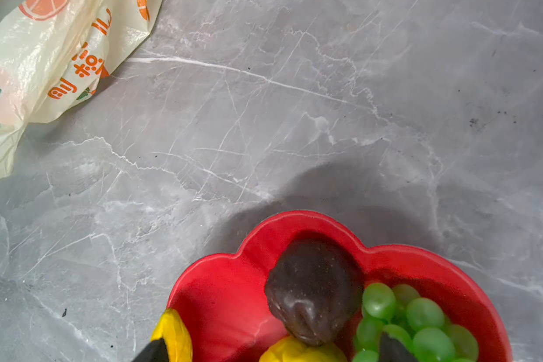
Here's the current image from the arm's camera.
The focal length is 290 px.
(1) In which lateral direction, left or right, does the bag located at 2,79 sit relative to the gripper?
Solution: Left.
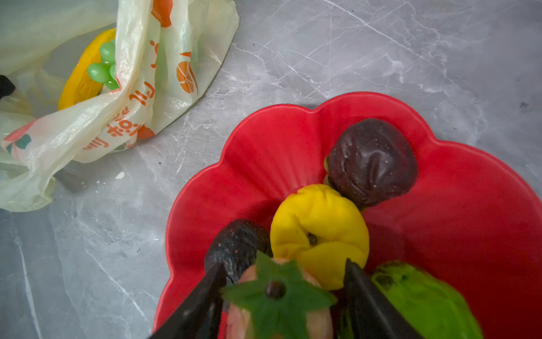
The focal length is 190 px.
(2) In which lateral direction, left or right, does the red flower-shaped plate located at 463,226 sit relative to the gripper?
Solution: Right.
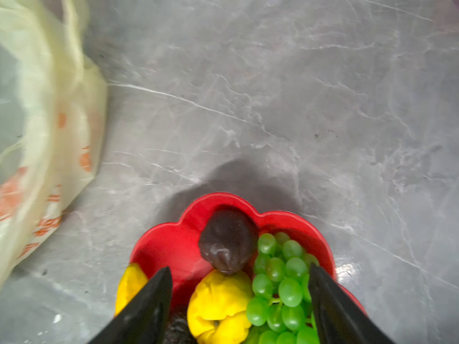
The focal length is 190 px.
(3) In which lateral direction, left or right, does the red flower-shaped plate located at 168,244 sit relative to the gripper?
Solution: Left.
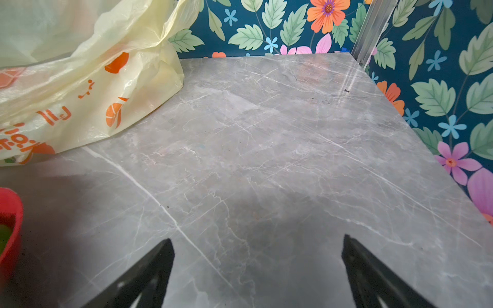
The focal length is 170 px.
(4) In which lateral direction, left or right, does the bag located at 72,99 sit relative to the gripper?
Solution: Left.
